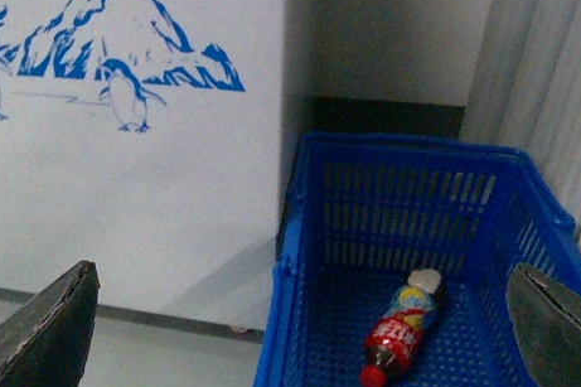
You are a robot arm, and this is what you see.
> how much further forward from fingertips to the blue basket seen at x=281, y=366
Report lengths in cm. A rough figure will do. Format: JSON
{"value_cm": 22}
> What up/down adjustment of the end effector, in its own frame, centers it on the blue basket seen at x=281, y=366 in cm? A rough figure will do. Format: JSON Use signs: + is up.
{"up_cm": -30}
